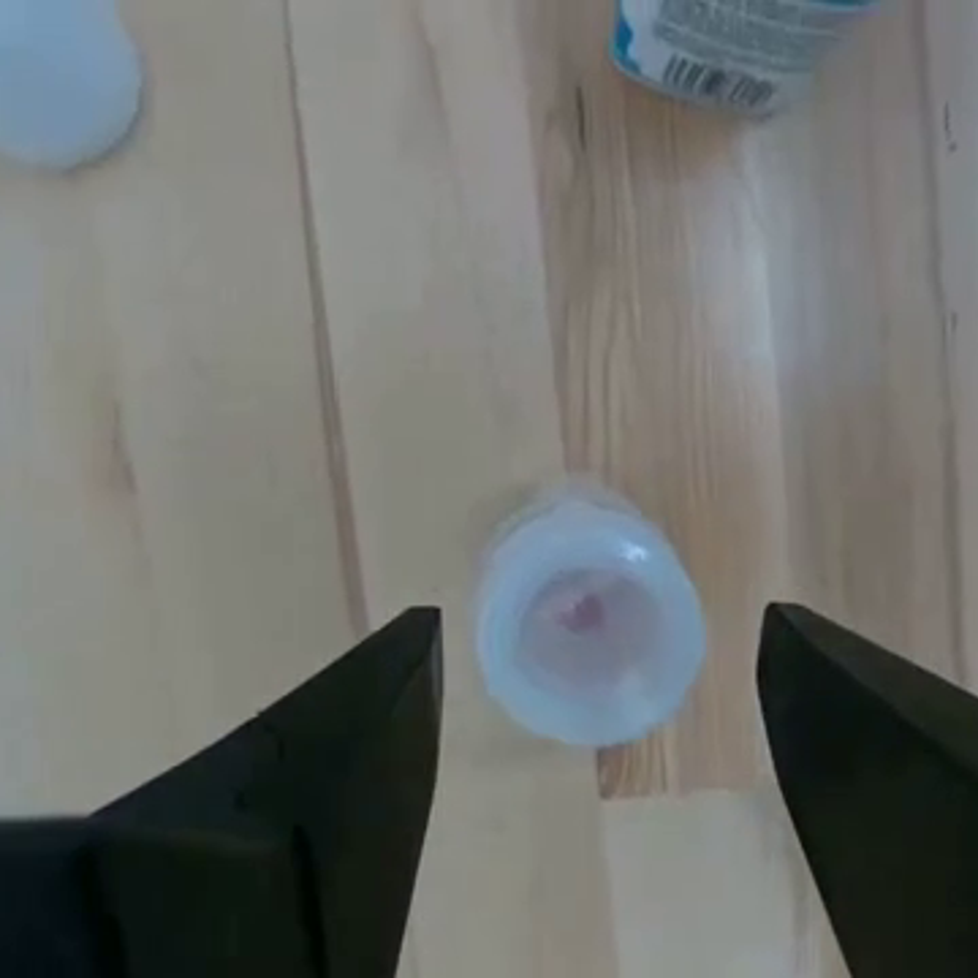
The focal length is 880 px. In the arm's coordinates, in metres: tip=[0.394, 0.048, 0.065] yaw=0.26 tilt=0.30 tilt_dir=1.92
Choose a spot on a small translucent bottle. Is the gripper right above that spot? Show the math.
Small translucent bottle: at (585, 612)
Where the gripper would land: (597, 622)
Gap right in the image ≈ -0.002 m
Gap up in the image ≈ 0.001 m
Image right, in the arm's axes = (cos(yaw), sin(yaw)) = (cos(0.26), sin(0.26)) = (0.966, 0.257)
Image up, in the arm's axes = (-sin(yaw), cos(yaw)) = (-0.257, 0.966)
Move = gap right · image right + gap up · image up = -0.002 · (0.966, 0.257) + 0.001 · (-0.257, 0.966) = (-0.002, 0.000) m
Target = tip + move = (0.394, 0.048) + (-0.002, 0.000) = (0.392, 0.048) m
Distance to move = √((-0.002)² + 0.000²) = 0.002 m
Lined up (within 0.02 m)? 0.002 < 0.02, so yes
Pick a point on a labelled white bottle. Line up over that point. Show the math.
Labelled white bottle: at (743, 42)
Where the gripper would land: (597, 622)
Gap right in the image ≈ 0.023 m
Gap up in the image ≈ 0.086 m
Image right, in the arm's axes = (cos(yaw), sin(yaw)) = (cos(0.26), sin(0.26)) = (0.966, 0.257)
Image up, in the arm's axes = (-sin(yaw), cos(yaw)) = (-0.257, 0.966)
Move = gap right · image right + gap up · image up = 0.023 · (0.966, 0.257) + 0.086 · (-0.257, 0.966) = (0.000, 0.089) m
Target = tip + move = (0.394, 0.048) + (0.000, 0.089) = (0.394, 0.137) m
Distance to move = √(0.000² + 0.089²) = 0.089 m
Lined up before moving (within 0.02 m)? 0.089 ≥ 0.02, so no
